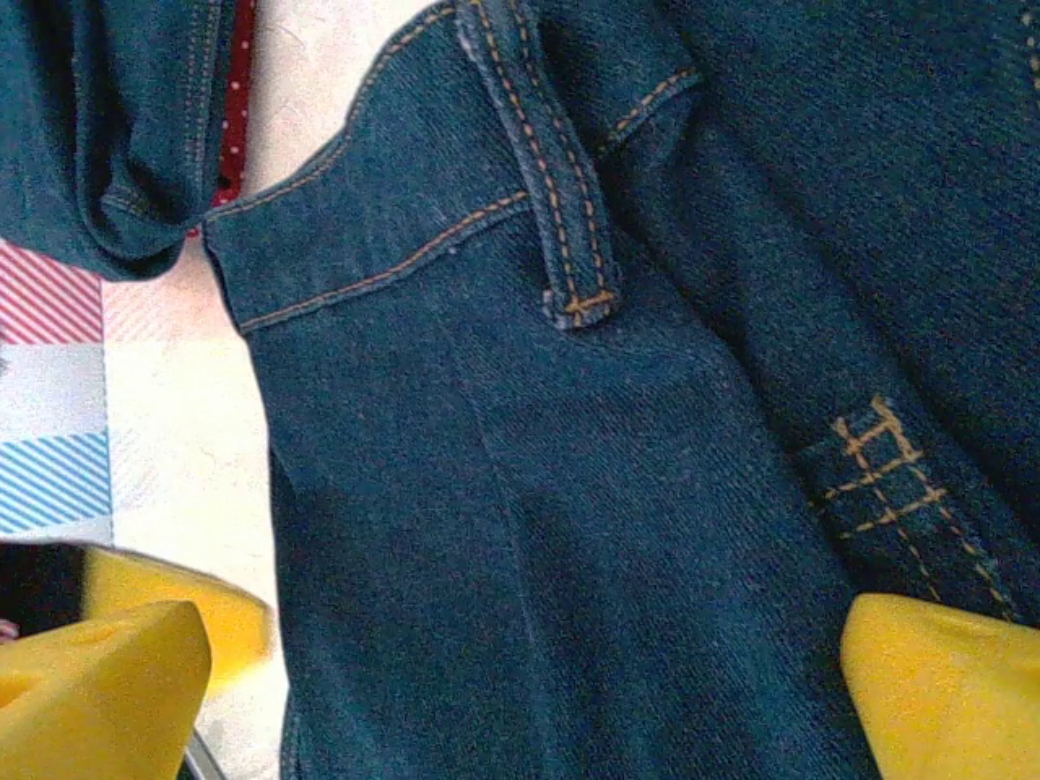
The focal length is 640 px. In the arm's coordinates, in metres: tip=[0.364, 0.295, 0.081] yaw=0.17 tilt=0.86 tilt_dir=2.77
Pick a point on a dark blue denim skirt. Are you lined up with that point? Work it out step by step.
Dark blue denim skirt: at (618, 489)
Spot straight below the gripper: (676, 564)
Offset right in the image ≈ -0.014 m
Offset up in the image ≈ 0.013 m
Image right, in the arm's axes = (cos(yaw), sin(yaw)) = (cos(0.17), sin(0.17)) = (0.986, 0.169)
Image up, in the arm's axes = (-sin(yaw), cos(yaw)) = (-0.169, 0.986)
Move = offset right · image right + offset up · image up = -0.014 · (0.986, 0.169) + 0.013 · (-0.169, 0.986) = (-0.016, 0.010) m
New position = tip + move = (0.364, 0.295) + (-0.016, 0.010) = (0.348, 0.305) m
Distance to move = √((-0.016)² + 0.010²) = 0.019 m
Lined up (within 0.02 m)? 0.019 < 0.02, so yes
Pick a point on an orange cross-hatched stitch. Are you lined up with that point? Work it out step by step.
Orange cross-hatched stitch: at (878, 472)
Spot straight below the gripper: (676, 564)
Offset right in the image ≈ 0.032 m
Offset up in the image ≈ 0.021 m
Image right, in the arm's axes = (cos(yaw), sin(yaw)) = (cos(0.17), sin(0.17)) = (0.986, 0.169)
Image up, in the arm's axes = (-sin(yaw), cos(yaw)) = (-0.169, 0.986)
Move = offset right · image right + offset up · image up = 0.032 · (0.986, 0.169) + 0.021 · (-0.169, 0.986) = (0.028, 0.026) m
New position = tip + move = (0.364, 0.295) + (0.028, 0.026) = (0.392, 0.321) m
Distance to move = √(0.028² + 0.026²) = 0.038 m
Lined up (within 0.02 m)? 0.038 ≥ 0.02, so no
